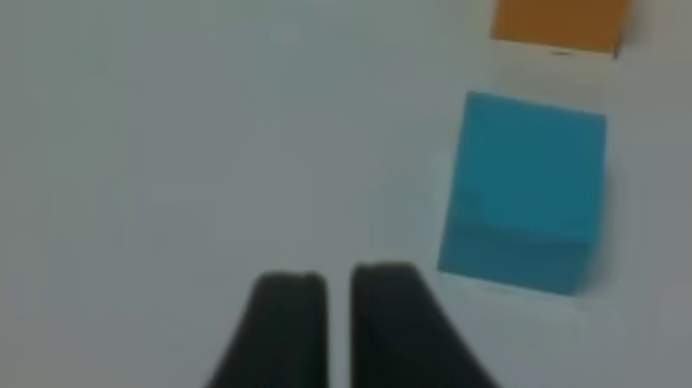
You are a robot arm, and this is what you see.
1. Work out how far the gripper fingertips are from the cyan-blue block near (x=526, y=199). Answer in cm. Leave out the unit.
24.1
